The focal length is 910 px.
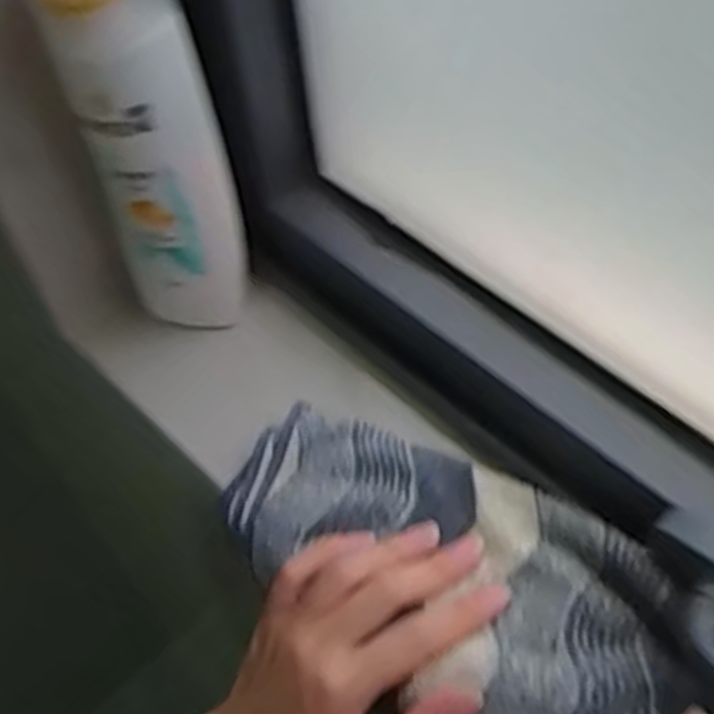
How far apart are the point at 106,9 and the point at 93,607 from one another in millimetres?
1203

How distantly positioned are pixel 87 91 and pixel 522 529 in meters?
0.281

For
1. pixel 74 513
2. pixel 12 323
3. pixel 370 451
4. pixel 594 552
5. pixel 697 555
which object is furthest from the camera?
pixel 74 513

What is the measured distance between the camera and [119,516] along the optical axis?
1400 millimetres

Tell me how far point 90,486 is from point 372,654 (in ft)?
3.476

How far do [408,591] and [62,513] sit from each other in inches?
42.16

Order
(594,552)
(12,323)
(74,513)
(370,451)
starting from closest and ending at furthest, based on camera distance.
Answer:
(594,552) < (370,451) < (12,323) < (74,513)

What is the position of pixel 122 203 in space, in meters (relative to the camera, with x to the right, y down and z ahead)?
(-0.118, -0.077, 0.462)

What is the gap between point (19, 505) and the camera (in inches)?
52.40

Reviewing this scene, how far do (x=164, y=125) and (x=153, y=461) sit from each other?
1036 millimetres

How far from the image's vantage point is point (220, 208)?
48.3cm

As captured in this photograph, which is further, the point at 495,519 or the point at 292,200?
the point at 292,200

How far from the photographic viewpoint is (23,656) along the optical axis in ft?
4.497

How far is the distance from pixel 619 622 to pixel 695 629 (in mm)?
48

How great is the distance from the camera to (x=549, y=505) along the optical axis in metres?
0.431

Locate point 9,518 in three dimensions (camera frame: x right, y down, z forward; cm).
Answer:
(-51.3, 23.8, 133.2)

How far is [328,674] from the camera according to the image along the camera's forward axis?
0.391m

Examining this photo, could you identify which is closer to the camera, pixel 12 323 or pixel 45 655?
pixel 12 323

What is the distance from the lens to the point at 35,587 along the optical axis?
1370 mm

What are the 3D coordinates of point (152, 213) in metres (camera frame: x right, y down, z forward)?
(-0.103, -0.072, 0.464)

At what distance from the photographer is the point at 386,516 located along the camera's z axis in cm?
44.4

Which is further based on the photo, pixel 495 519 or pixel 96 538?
pixel 96 538

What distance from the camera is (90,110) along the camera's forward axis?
1.366 feet
